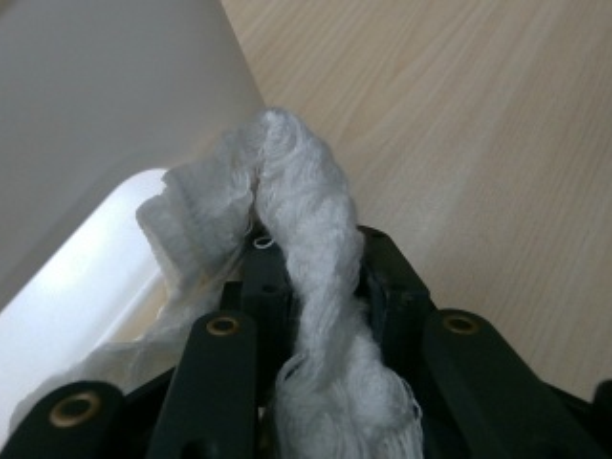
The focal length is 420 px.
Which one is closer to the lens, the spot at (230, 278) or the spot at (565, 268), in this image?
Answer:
the spot at (230, 278)
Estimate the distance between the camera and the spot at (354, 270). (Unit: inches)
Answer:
3.5 inches
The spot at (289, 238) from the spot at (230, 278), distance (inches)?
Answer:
0.9 inches
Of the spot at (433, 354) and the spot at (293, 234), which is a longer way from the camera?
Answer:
the spot at (293, 234)
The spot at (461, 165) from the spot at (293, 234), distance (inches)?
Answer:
5.0 inches
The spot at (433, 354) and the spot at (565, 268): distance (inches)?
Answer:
4.7 inches
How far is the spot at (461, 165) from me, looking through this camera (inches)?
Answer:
7.6 inches
